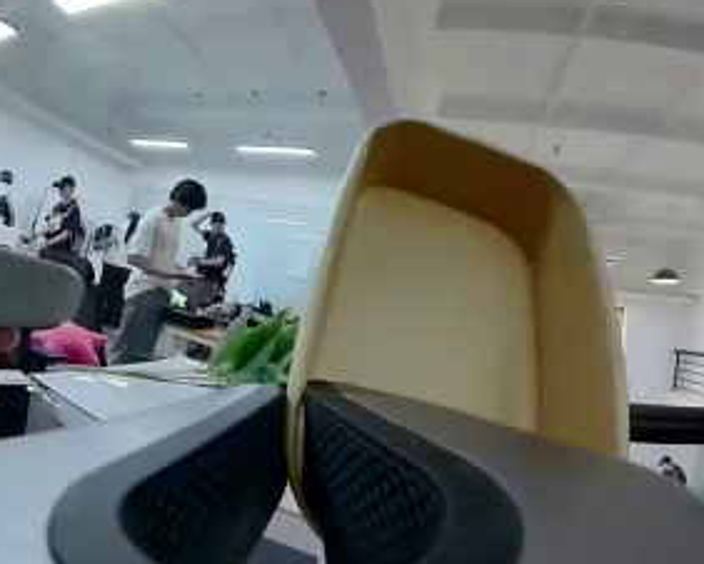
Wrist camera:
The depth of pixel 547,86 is 3.19 metres.
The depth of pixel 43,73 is 3.71 metres.
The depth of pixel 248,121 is 4.83 metres.
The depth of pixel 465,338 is 0.17 metres.
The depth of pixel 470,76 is 3.31 metres.
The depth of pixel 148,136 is 5.03 metres.
